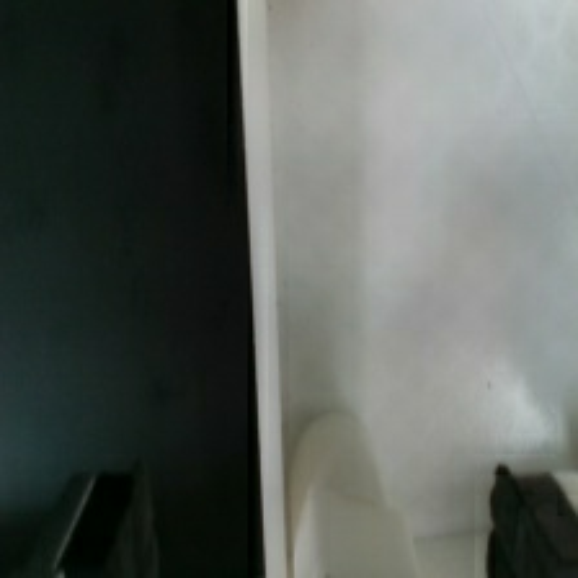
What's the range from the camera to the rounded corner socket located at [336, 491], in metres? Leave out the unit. 0.130
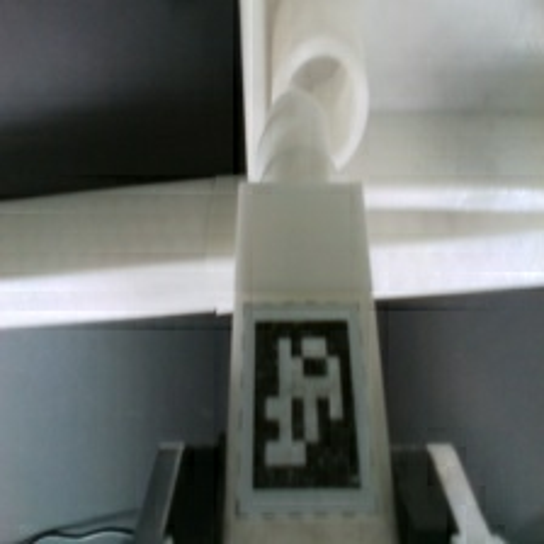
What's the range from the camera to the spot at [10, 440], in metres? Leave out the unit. 0.311
